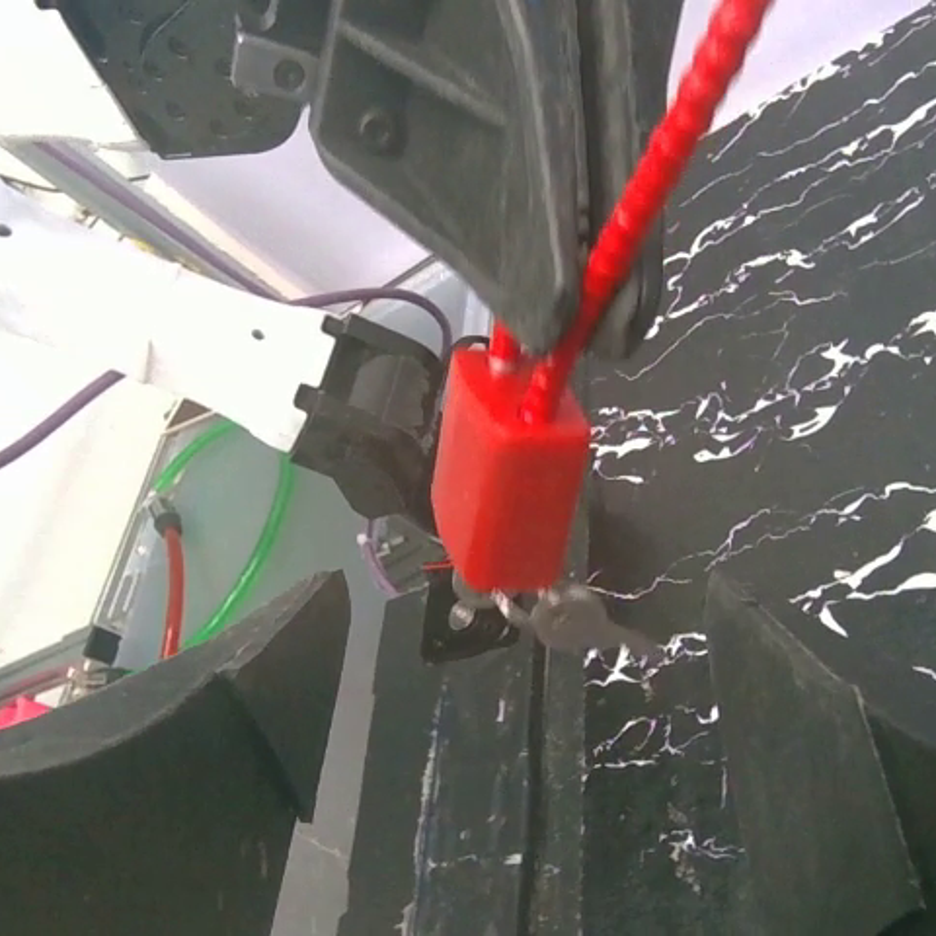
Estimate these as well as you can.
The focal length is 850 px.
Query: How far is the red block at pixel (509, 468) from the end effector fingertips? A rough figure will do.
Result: 3 cm.
